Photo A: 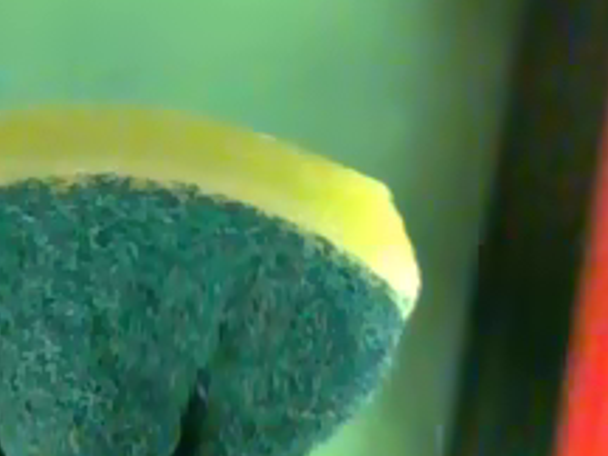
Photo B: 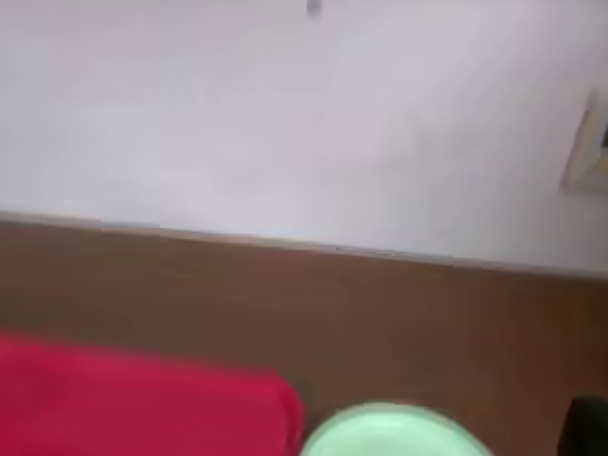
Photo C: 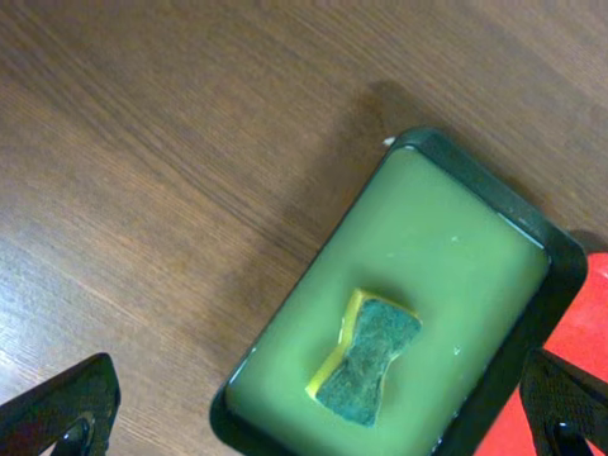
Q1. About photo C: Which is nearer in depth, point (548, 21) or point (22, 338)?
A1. point (22, 338)

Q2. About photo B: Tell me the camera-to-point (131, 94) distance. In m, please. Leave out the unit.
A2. 0.757

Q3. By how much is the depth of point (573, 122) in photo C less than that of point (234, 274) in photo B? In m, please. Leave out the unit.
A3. 0.437

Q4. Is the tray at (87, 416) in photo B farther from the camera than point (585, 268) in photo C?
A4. yes

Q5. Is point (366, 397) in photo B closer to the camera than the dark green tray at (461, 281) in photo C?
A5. no

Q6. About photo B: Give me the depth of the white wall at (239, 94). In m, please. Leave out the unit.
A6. 0.752

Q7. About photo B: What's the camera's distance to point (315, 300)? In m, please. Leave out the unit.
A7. 0.767

